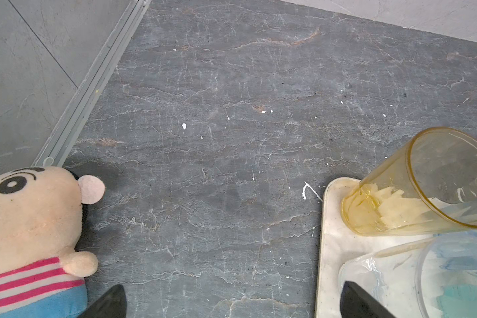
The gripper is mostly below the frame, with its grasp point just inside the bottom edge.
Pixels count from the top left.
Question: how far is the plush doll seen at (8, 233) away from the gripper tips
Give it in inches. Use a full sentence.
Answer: The plush doll seen at (8, 233) sits 9.0 in from the gripper's fingertips.

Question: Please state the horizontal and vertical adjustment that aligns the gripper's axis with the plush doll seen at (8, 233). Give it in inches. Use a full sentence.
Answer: To line the gripper up with the plush doll seen at (8, 233) in its own frame, it should move 8.0 in left and 1.8 in down.

